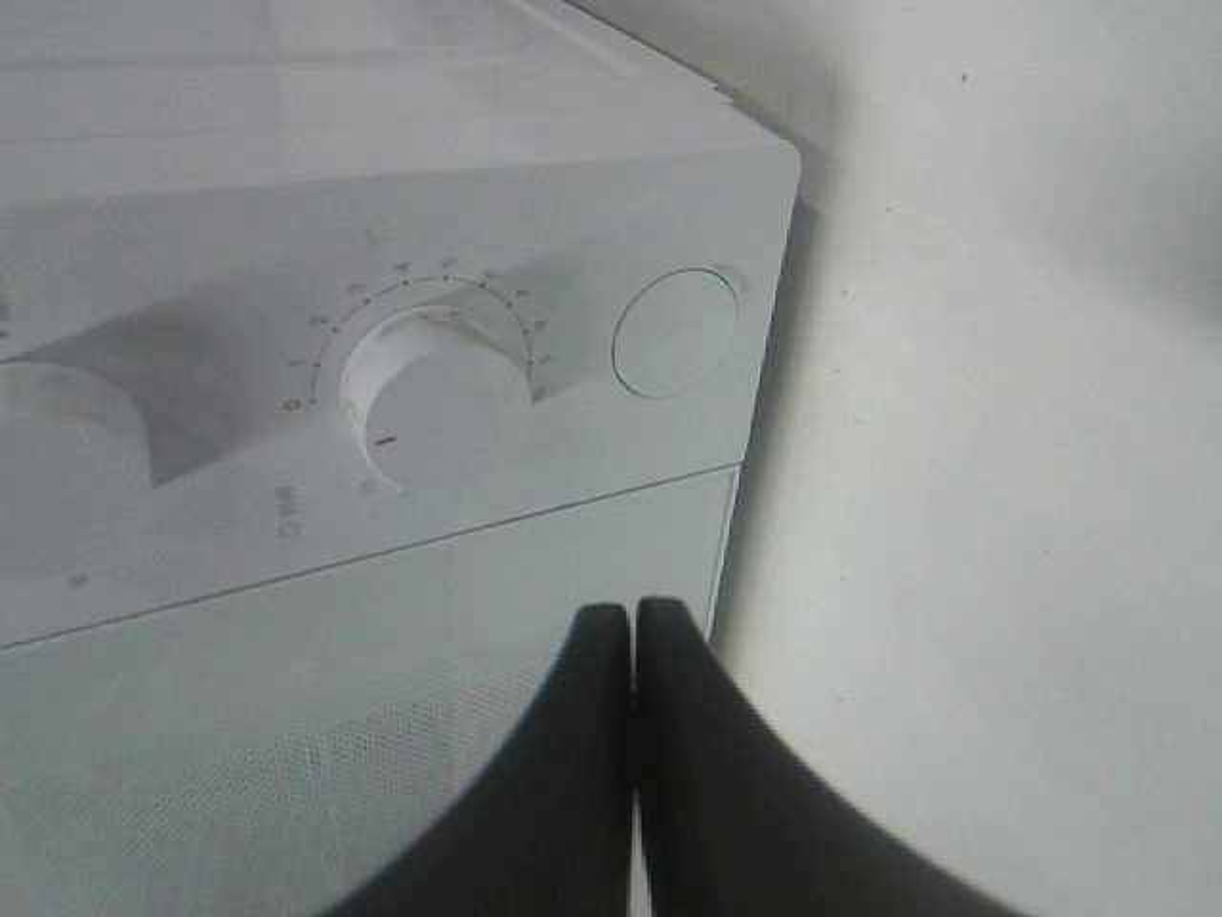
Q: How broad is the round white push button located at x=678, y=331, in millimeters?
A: 35mm
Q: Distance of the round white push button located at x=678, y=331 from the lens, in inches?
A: 9.0in
